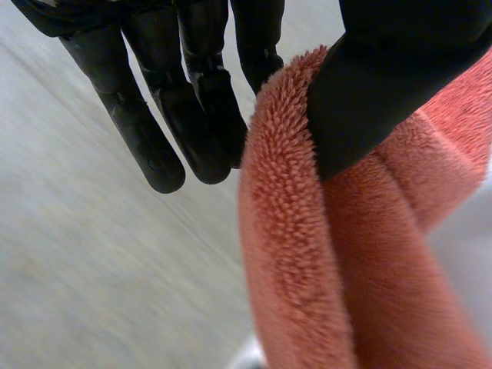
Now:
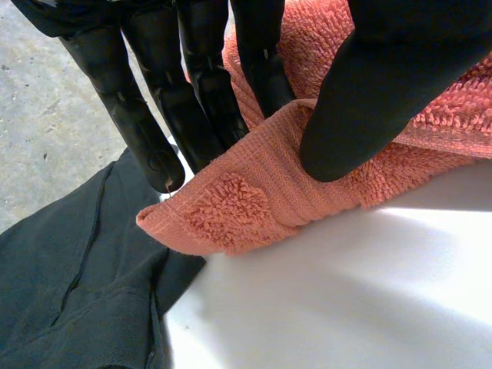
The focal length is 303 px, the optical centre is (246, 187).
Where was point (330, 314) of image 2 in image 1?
out of view
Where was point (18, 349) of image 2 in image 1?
out of view
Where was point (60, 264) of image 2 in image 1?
out of view
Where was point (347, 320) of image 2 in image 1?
out of view
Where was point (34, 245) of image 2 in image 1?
out of view
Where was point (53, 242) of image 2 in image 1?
out of view
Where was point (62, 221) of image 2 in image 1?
out of view
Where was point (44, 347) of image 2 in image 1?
out of view
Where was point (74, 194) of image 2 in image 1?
out of view
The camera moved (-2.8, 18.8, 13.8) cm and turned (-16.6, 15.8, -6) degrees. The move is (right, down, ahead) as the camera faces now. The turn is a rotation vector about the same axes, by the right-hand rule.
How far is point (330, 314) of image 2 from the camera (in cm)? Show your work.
Match in image 1: out of view, so can't triangulate
Depth ≈ 10.4 cm
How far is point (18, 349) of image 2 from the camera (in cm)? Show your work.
Match in image 1: out of view, so can't triangulate
Depth ≈ 12.8 cm
